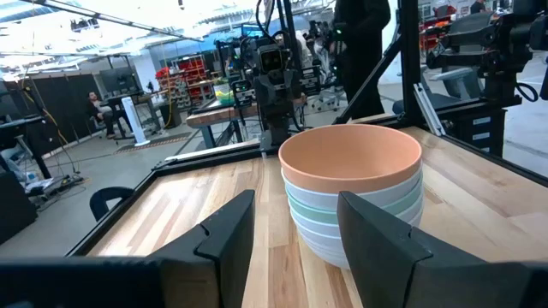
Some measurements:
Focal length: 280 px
- the salmon-orange bowl at (358, 158) side relative to gripper (left/right): right
- left/right shift for the white bowl at (318, 200) (inches; count left as positive): -1.2
- the salmon-orange bowl at (358, 158) approach depth from the fingertips (inches): 9.5
